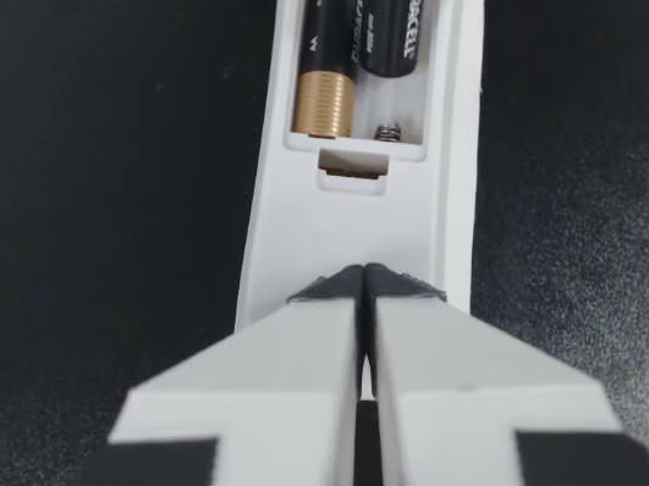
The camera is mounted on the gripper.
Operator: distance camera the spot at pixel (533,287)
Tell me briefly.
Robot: Around 7.3 inches.
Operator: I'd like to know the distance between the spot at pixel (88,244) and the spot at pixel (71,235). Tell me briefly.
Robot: The distance is about 0.2 inches.
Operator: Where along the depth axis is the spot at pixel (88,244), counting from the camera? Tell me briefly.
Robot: Maybe 7.6 inches.
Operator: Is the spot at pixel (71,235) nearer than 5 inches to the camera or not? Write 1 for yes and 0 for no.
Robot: 0
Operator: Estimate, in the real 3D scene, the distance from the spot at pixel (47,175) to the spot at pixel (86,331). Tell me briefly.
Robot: approx 1.6 inches
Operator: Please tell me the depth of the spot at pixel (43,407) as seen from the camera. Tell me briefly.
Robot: About 7.4 inches.
